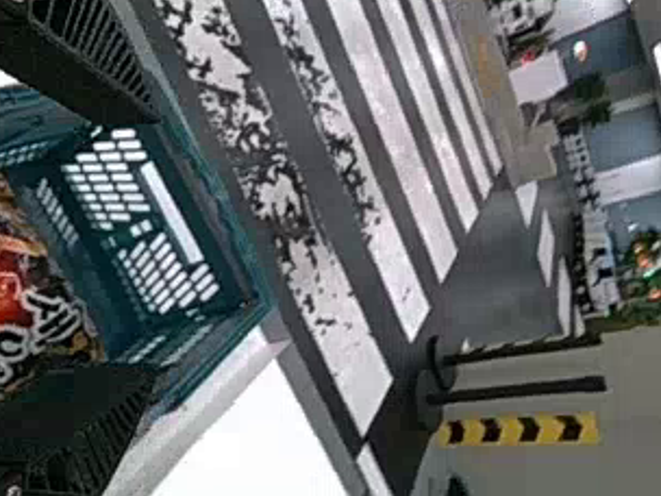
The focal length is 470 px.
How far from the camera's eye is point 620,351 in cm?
258.5

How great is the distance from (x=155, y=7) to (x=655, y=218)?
14111 millimetres

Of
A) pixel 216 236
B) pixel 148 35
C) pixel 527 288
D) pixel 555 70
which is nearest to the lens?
pixel 216 236

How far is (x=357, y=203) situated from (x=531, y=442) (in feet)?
4.842

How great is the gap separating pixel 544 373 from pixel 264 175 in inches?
77.89

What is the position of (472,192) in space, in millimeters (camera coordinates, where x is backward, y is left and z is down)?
(-4429, -1335, -522)

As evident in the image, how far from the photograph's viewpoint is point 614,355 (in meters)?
2.570

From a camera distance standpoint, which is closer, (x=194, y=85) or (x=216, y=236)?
(x=216, y=236)

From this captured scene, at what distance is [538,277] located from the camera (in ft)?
20.251

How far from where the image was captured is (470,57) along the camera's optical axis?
5.886 m

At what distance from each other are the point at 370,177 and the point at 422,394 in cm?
122.4

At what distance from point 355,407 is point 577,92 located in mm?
13182

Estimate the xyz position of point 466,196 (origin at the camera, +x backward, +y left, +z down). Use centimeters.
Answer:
(-420.8, -121.1, -45.7)

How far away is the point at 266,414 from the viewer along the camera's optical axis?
557 mm

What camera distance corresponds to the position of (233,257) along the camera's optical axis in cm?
35.9

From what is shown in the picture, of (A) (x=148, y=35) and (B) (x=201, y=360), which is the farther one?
(A) (x=148, y=35)

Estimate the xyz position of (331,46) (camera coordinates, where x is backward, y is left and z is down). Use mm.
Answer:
(-2698, -6, -1160)

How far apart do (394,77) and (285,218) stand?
198.5 cm

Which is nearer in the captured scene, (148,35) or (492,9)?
(148,35)

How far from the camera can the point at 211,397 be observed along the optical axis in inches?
19.47

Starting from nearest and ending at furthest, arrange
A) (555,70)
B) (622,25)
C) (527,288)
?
(527,288)
(555,70)
(622,25)

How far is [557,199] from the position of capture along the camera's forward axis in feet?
33.340

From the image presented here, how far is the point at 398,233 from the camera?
2824 millimetres
